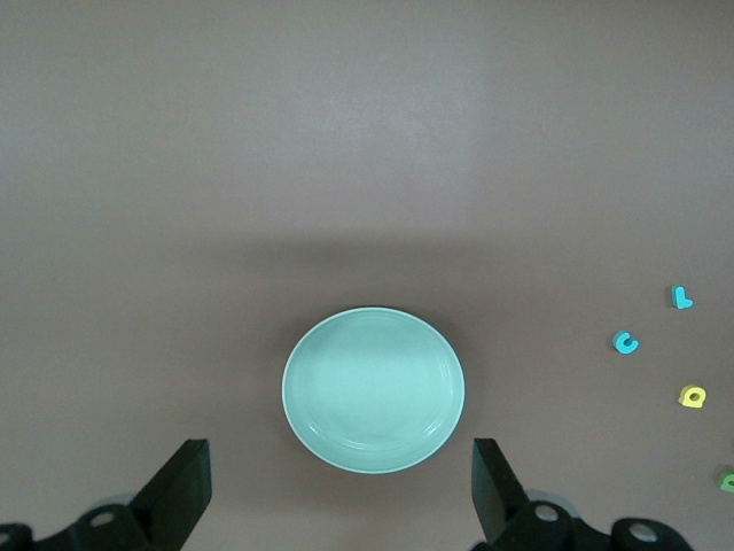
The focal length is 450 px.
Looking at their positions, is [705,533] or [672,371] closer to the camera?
[672,371]

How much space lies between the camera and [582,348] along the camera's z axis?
0.50m

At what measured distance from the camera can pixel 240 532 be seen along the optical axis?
21.89 inches

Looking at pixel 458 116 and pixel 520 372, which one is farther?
pixel 520 372

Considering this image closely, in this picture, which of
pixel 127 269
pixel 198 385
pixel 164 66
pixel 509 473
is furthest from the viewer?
pixel 198 385

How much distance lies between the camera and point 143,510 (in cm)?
11.3

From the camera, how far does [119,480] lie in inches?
21.22

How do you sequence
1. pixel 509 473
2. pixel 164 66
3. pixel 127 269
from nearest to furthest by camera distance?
pixel 509 473
pixel 164 66
pixel 127 269

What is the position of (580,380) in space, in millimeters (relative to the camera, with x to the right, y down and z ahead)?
(240, 114, 506)

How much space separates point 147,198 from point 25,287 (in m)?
0.17

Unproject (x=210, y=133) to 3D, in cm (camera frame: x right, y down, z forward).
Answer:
(-16.2, -14.8, 44.6)

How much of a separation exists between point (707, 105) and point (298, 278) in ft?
1.47

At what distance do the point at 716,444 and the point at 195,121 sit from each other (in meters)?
0.69

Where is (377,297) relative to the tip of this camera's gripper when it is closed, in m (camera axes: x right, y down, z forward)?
(0.018, -0.043, 0.320)

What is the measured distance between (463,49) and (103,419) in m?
0.57

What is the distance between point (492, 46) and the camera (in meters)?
0.43

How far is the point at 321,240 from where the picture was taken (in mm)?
471

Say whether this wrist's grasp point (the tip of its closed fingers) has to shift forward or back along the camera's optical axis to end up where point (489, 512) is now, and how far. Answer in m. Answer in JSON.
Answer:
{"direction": "back", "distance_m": 0.035}

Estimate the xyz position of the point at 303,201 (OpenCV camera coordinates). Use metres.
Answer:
(-0.070, -0.082, 0.461)

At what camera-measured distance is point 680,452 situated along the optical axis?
527 millimetres

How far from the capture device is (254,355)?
1.642 ft

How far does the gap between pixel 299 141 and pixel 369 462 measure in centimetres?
35.9

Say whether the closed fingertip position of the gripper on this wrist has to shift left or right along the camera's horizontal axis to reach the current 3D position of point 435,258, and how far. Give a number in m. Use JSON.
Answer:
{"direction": "right", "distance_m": 0.079}

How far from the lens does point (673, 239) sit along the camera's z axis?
1.534 ft

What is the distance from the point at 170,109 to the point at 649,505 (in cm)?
71.3

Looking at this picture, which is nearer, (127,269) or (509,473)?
(509,473)

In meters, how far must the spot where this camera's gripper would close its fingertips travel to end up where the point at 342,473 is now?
0.41
